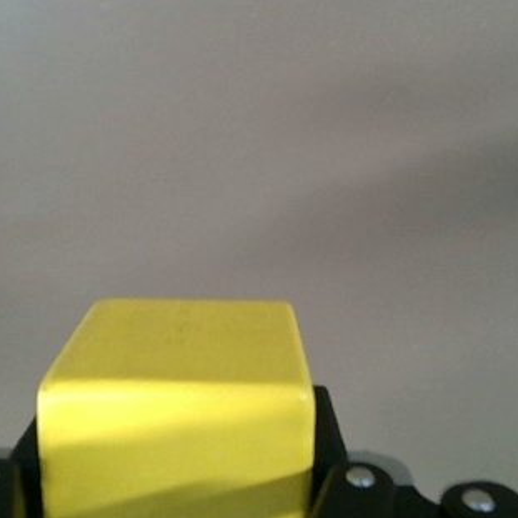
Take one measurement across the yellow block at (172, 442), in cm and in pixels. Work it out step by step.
Actual size ≈ 5.3 cm
Opposite edges: (39, 442), (312, 442)
Size in the image = 312 − 39 = 273 px
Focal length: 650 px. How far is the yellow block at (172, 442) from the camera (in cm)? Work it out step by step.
Distance from the camera = focal length × actual size / size in the image = 650 × 5.3 / 273 = 12.6 cm
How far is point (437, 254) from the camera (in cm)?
44.5
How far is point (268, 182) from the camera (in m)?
0.430
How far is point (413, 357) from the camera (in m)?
0.469
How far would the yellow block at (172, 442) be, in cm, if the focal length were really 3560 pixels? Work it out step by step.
Distance from the camera = focal length × actual size / size in the image = 3560 × 5.3 / 273 = 69.1 cm
